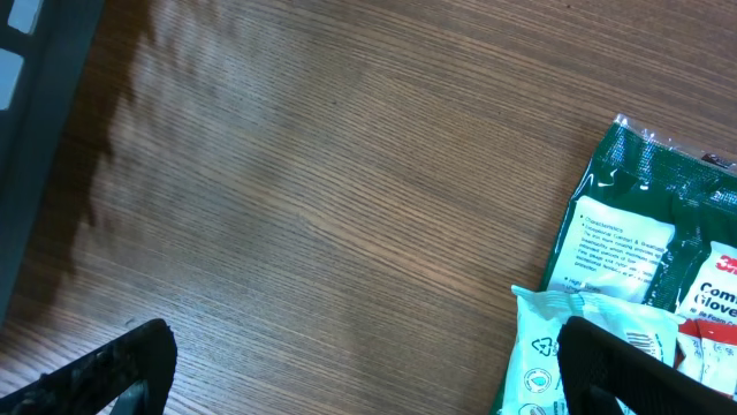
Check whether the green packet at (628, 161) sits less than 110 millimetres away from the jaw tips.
Nope

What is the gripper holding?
Nothing that can be seen

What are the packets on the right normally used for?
Holding and protecting small goods

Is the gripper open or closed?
Open

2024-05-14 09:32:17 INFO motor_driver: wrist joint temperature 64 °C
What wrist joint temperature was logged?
The logged wrist joint temperature was 64 °C.

